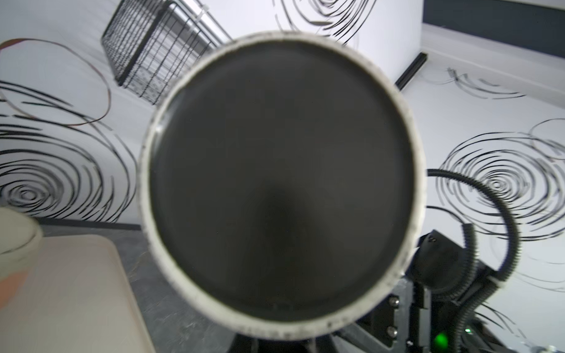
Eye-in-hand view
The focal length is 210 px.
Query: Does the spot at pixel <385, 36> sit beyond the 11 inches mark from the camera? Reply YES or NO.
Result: YES
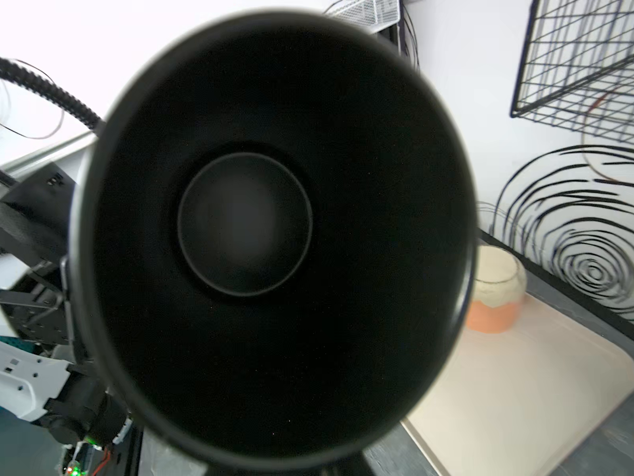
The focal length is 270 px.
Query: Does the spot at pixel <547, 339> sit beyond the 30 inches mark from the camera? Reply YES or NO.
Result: NO
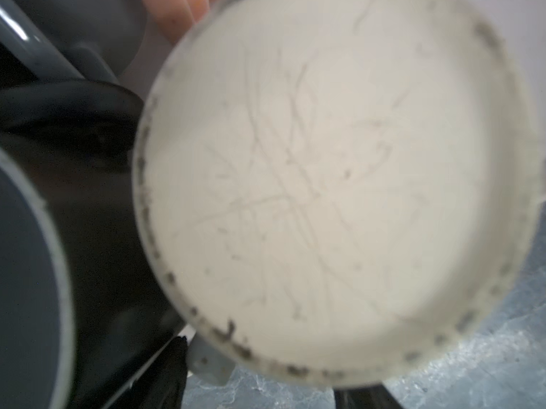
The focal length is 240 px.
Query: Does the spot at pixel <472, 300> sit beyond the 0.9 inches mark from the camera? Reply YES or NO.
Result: YES
